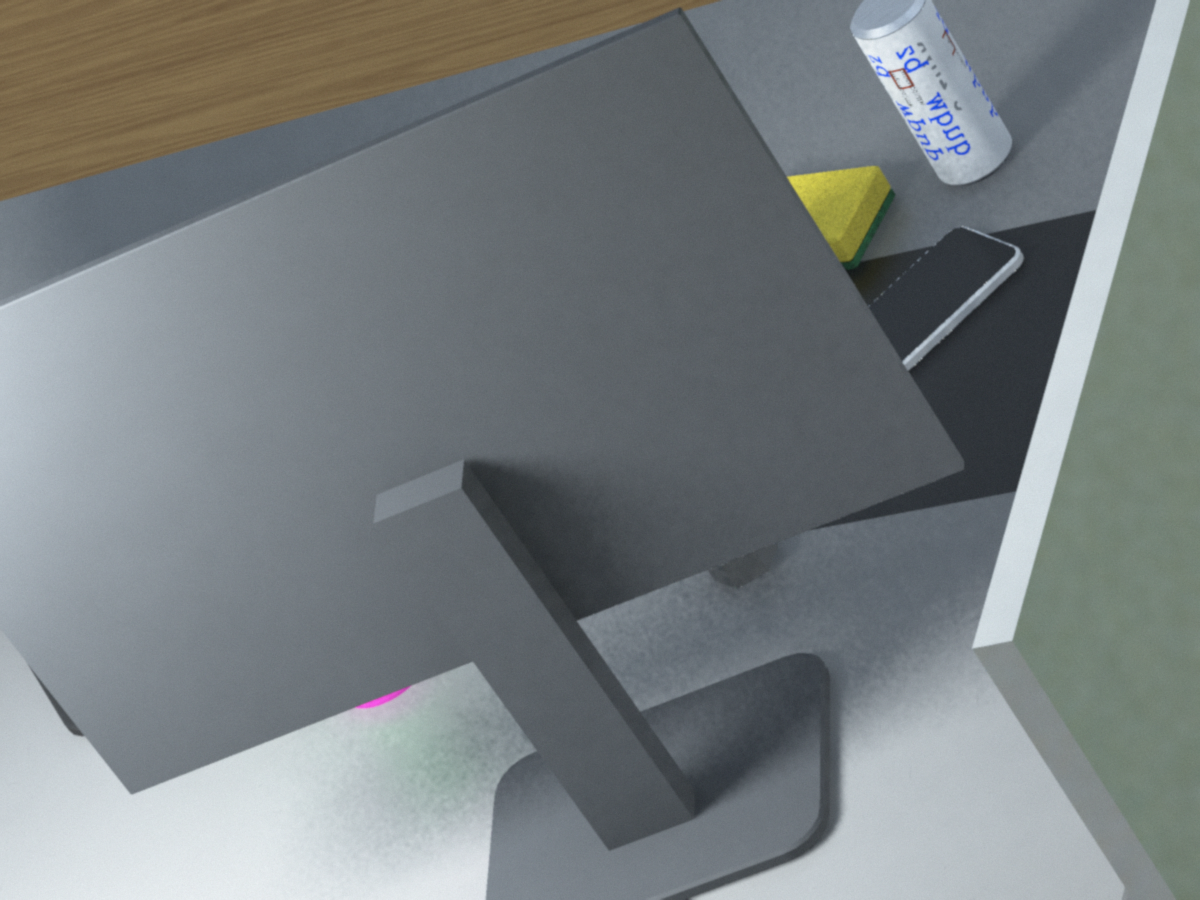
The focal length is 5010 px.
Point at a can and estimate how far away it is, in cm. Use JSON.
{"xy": [933, 88], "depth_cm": 316.7}
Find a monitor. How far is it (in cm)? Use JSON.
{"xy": [463, 459], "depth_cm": 273.5}
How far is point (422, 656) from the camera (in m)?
2.823
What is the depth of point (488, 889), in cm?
290.4
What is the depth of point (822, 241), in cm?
263.7
